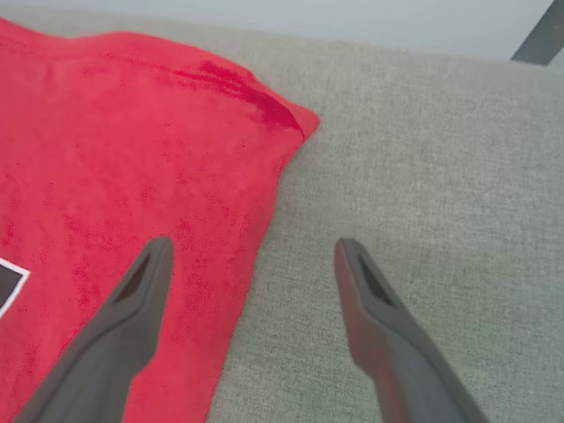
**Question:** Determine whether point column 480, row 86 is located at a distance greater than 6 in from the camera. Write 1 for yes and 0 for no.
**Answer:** 1

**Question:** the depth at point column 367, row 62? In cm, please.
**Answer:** 25.3 cm.

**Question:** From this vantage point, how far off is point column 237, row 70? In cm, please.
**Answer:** 22.6 cm.

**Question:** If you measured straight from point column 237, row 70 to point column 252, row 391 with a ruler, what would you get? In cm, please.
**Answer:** 16.2 cm.

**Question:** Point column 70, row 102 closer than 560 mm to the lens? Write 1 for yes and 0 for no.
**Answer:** 1

